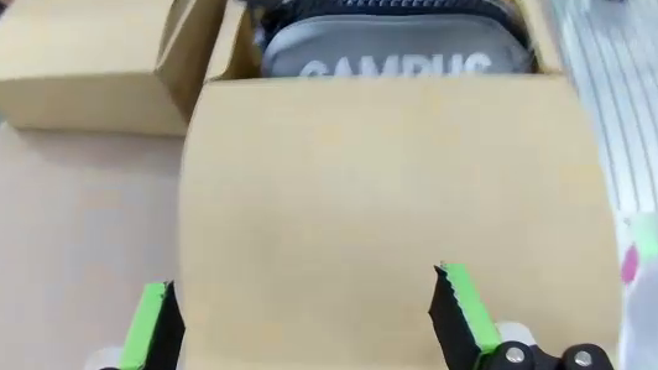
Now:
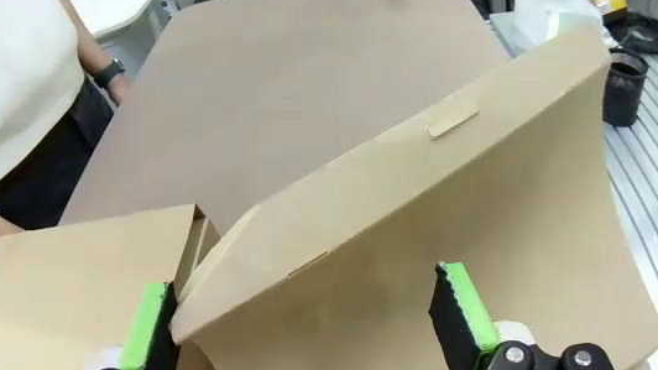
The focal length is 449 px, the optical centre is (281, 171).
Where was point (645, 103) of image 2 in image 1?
out of view
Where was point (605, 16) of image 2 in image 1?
out of view
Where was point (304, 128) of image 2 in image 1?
out of view
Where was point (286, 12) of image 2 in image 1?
out of view
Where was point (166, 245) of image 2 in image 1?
out of view
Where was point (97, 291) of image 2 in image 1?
out of view
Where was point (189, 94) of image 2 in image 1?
out of view
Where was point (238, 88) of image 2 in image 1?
out of view
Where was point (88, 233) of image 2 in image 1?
out of view
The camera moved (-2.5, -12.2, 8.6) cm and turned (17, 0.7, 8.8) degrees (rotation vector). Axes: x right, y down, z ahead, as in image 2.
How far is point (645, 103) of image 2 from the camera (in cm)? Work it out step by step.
Match in image 1: out of view, so can't triangulate
Depth ≈ 57.8 cm
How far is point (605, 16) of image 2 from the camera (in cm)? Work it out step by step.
Match in image 1: out of view, so can't triangulate
Depth ≈ 71.9 cm
